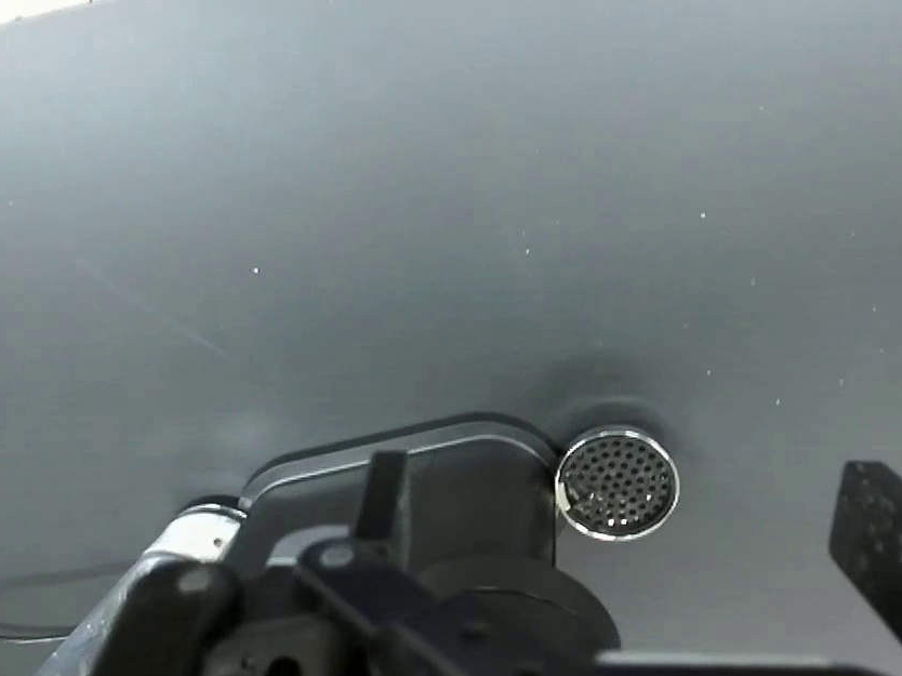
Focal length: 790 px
For a 200 millimetres opening, is the drip tray seen at <618, 485> narrow enough? Answer yes or no. Answer: Yes.
Between the machine seen at <479, 493> and the drip tray seen at <618, 485>, what's the distance in mm? Leave out the unit. Answer: 108
